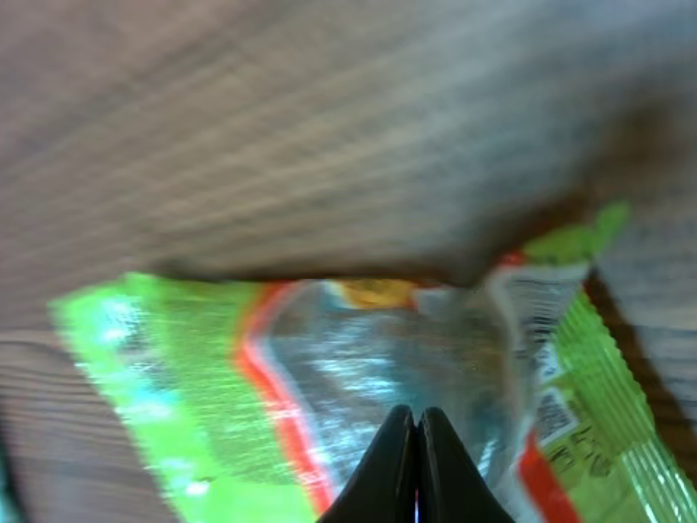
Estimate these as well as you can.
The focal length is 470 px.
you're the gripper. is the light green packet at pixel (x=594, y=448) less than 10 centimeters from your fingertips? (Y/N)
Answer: Y
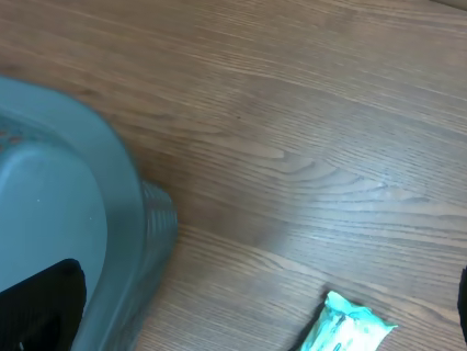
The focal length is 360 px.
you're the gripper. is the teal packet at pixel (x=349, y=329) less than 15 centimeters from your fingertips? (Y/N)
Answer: N
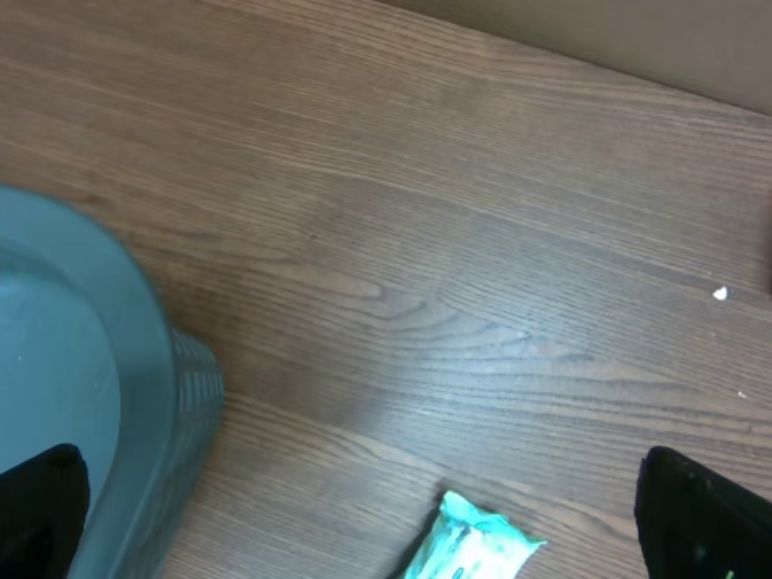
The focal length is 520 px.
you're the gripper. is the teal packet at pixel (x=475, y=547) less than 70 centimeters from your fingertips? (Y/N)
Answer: Y
